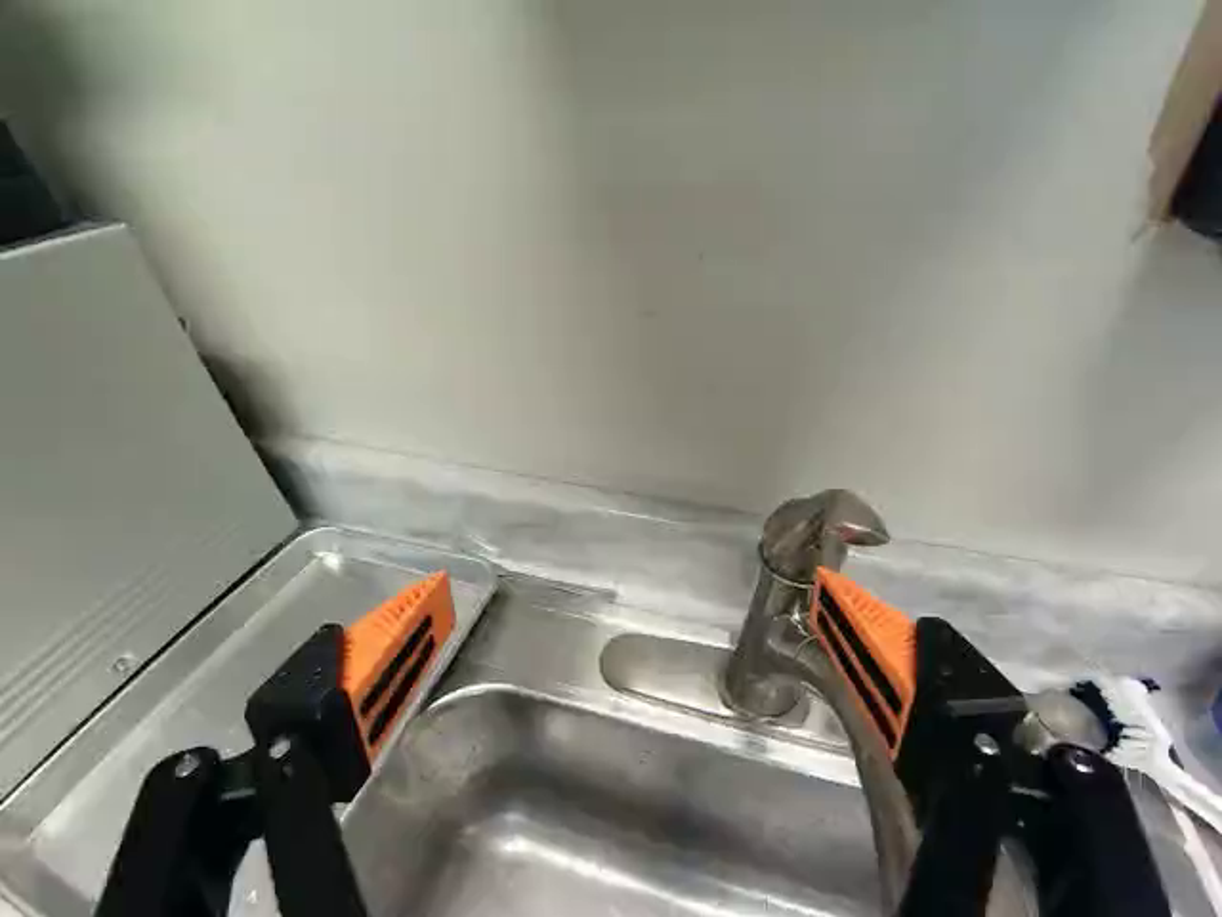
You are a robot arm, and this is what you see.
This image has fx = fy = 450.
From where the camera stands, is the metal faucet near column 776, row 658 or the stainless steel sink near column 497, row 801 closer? the metal faucet
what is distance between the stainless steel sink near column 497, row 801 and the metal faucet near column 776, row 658 0.336 m
